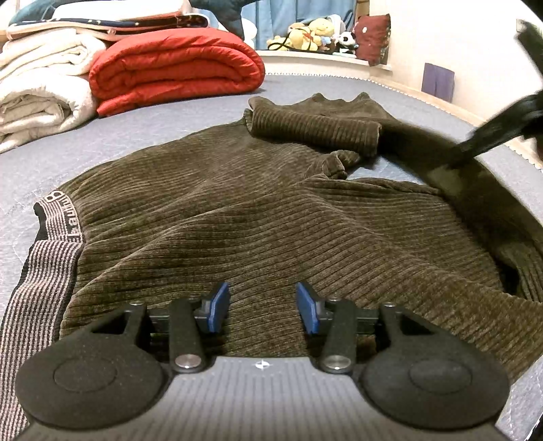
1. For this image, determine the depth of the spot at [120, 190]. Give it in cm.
Roughly 24.1 centimeters from the viewpoint.
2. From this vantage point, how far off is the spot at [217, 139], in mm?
Maybe 381 millimeters.
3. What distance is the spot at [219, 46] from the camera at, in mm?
It's 638 millimeters away.
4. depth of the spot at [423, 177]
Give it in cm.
Roughly 30.0 centimeters.
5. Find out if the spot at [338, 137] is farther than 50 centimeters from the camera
No.
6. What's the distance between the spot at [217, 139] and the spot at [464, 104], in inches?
Somewhere around 60.7 inches.
